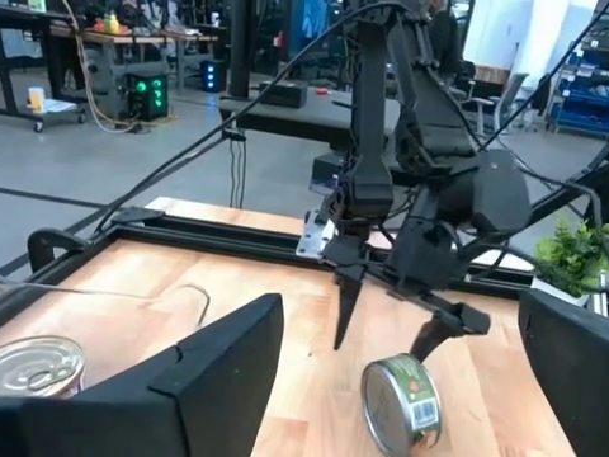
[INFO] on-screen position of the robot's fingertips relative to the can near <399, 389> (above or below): above
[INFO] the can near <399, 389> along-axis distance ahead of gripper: 7.3 in
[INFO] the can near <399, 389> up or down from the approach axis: down
